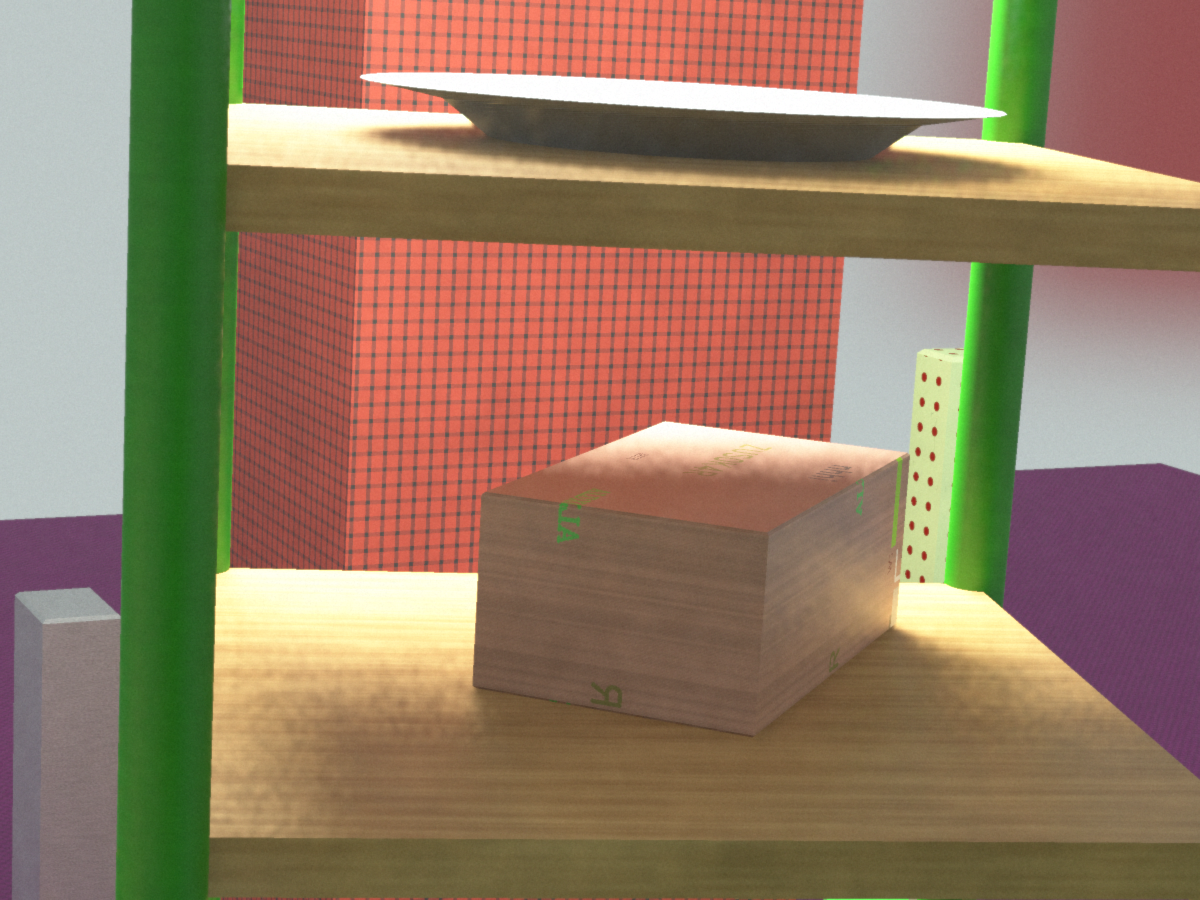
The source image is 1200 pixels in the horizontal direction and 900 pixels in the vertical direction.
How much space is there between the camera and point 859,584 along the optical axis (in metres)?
0.710

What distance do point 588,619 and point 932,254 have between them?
16.4 centimetres

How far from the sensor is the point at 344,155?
0.554 m

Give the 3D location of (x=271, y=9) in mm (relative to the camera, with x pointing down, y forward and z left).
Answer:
(-349, 1878, 260)

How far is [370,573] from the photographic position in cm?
78.6

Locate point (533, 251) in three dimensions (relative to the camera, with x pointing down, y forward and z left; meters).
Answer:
(-0.150, 1.797, 0.050)

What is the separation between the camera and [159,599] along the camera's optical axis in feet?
1.689

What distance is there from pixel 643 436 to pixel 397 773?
19.2 cm

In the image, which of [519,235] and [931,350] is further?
[931,350]

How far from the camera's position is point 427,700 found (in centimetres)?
64.9

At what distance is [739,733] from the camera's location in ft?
2.078

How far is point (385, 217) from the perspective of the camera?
1.691 feet

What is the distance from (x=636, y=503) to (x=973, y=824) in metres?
0.133

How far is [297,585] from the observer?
30.11 inches

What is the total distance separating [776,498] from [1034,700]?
0.097 meters

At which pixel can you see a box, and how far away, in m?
(689, 574), 0.632 m

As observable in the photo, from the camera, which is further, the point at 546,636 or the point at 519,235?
the point at 546,636

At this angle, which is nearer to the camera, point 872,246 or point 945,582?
point 872,246
